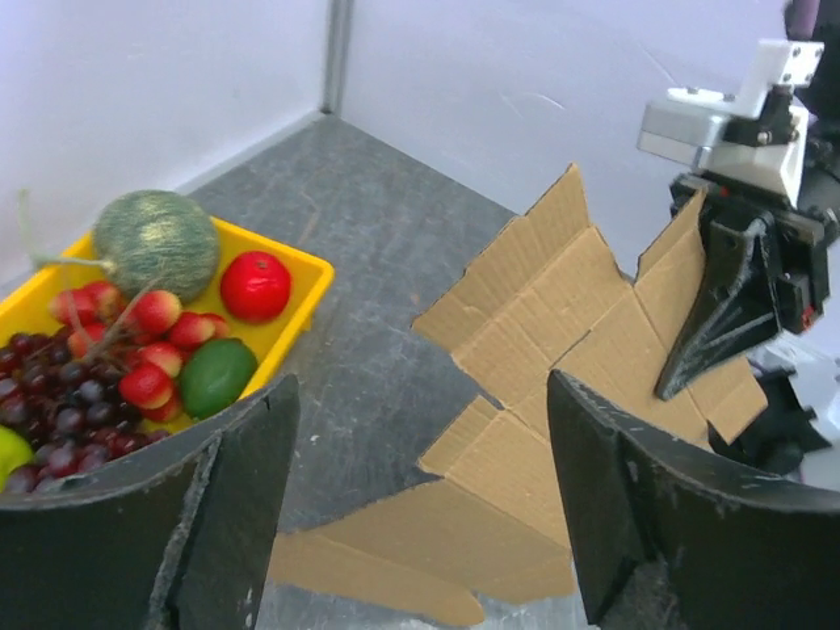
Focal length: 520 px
The gap from the gripper tips to the cardboard at (565,356) is around 14 cm.
The approach depth from the fingertips to the tray at (292,328) is about 24 cm.
To be in line with the tray at (292,328), the fingertips should slide 13 cm left.
